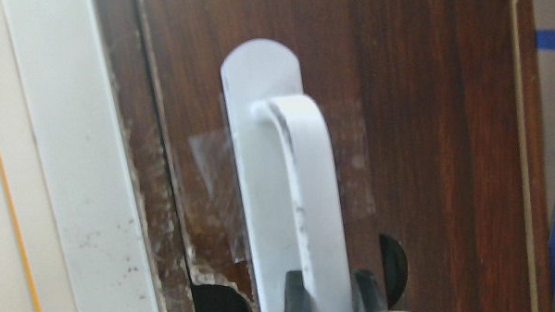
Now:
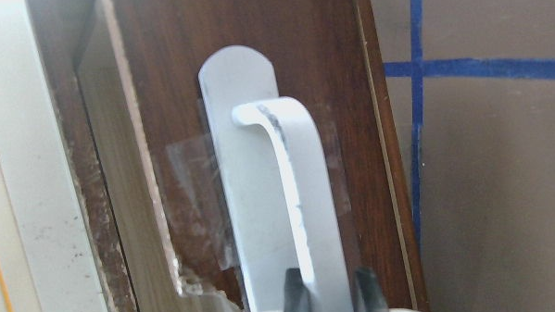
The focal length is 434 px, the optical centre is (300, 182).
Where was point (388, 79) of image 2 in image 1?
[543, 52]
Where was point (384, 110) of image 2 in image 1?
[530, 95]
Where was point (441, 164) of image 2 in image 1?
out of view
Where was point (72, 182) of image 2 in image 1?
[129, 176]
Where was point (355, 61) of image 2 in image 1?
[499, 26]
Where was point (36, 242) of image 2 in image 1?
[80, 251]
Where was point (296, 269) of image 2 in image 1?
moved
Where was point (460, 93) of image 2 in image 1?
out of view
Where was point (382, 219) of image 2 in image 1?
[510, 239]
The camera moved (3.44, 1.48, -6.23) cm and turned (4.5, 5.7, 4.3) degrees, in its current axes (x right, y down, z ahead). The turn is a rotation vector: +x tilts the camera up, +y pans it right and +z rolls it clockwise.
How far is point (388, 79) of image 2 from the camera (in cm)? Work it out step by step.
Same point in image 1: (543, 52)
Lens distortion: small
Without the rotation = (543, 52) rotated by (-4.5, -5.7, -4.3) degrees = (477, 79)
Shift in x = 477 - 388 = 89 px
Pixels from centre = 477 - 300 = 177 px
Depth = (focal length * move right - pixels from centre * move ahead) / shift = (434 * 3.44 - 177 * (-6.23)) / 89 = (1492.96 - (-1102.71)) / 89 = 2595.67 / 89 = 29.2 cm
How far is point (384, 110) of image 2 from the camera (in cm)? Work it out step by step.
Same point in image 1: (530, 95)
Lens distortion: small
Without the rotation = (530, 95) rotated by (-4.5, -5.7, -4.3) degrees = (469, 119)
Shift in x = 469 - 384 = 85 px
Pixels from centre = 469 - 300 = 169 px
Depth = (focal length * move right - pixels from centre * move ahead) / shift = (434 * 3.44 - 169 * (-6.23)) / 85 = (1492.96 - (-1052.87)) / 85 = 2545.83 / 85 = 30.0 cm
